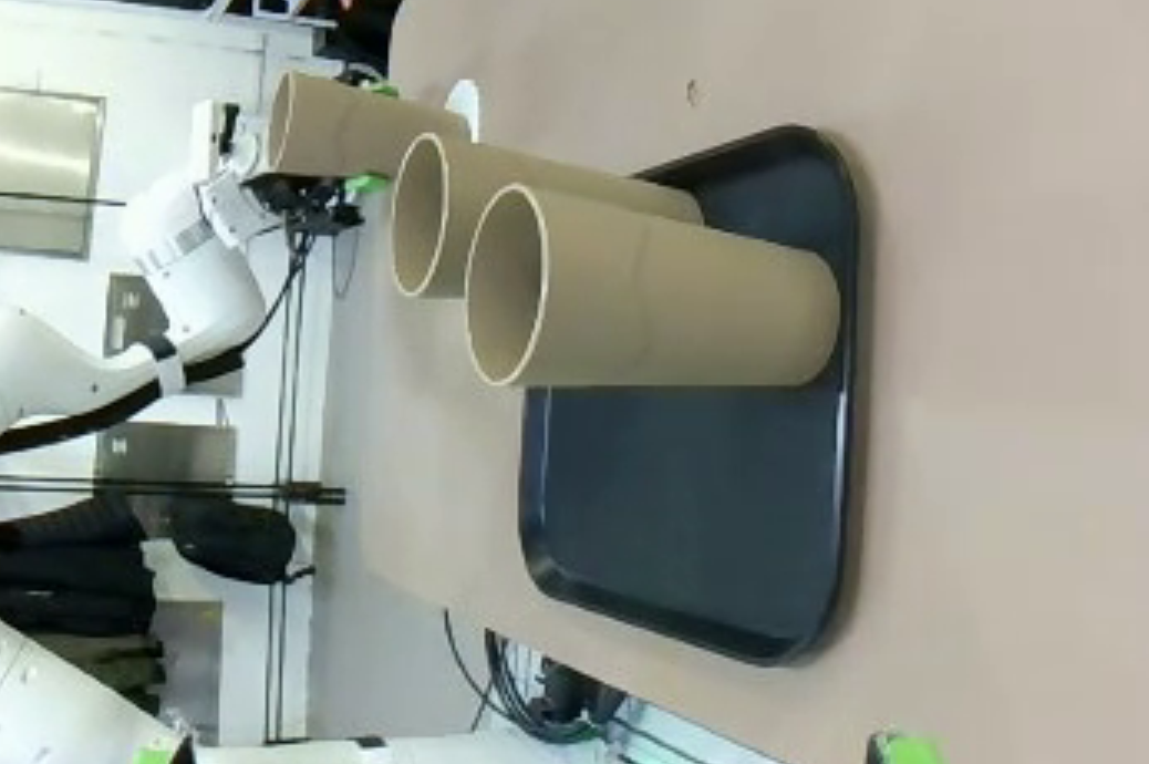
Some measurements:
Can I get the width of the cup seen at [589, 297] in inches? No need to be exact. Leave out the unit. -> 3
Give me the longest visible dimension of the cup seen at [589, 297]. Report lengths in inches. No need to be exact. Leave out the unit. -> 7
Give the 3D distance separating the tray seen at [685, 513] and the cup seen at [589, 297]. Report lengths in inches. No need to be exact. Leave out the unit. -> 8
